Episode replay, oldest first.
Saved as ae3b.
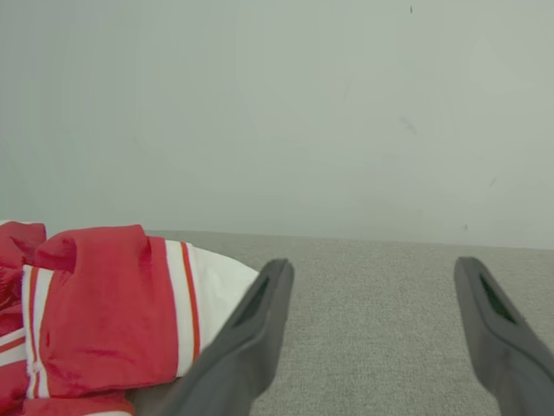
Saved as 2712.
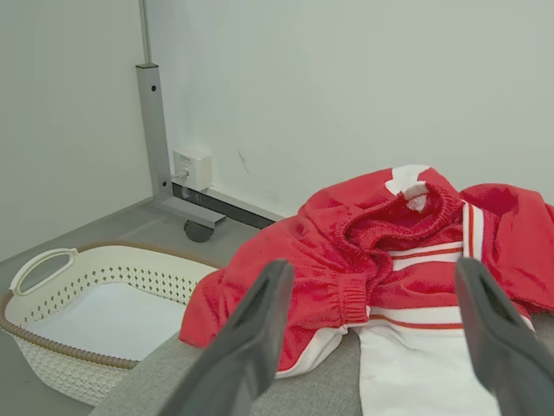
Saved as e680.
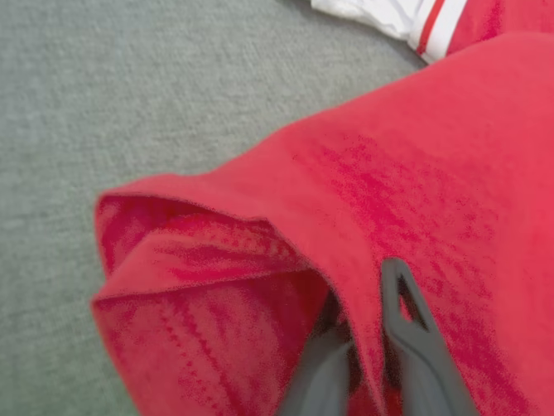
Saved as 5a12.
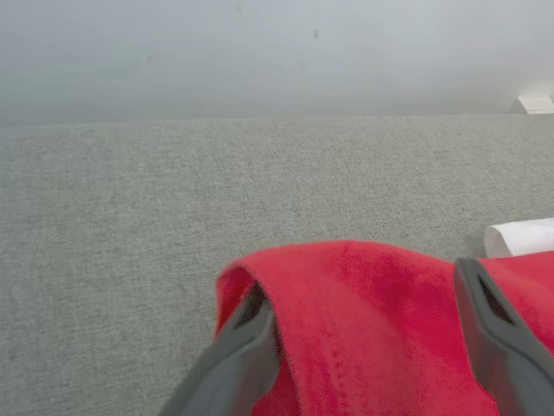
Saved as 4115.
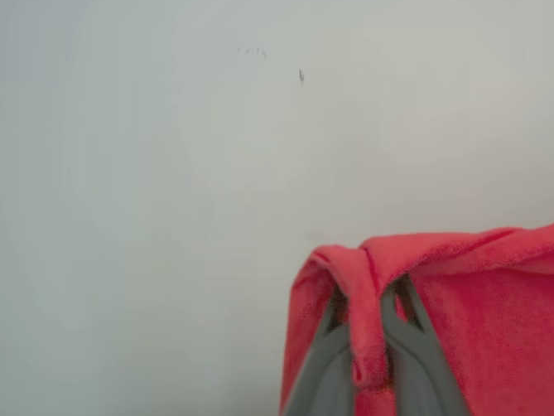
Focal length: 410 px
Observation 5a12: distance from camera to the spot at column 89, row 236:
7.9 inches
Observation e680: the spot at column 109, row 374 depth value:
3.8 inches
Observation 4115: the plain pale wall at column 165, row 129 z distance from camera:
11.9 inches
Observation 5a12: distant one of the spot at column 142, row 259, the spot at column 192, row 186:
the spot at column 192, row 186
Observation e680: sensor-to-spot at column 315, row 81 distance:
5.8 inches
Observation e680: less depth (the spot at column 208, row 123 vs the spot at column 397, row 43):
the spot at column 208, row 123
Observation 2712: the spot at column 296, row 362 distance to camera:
9.0 inches
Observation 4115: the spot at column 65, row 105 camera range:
11.4 inches
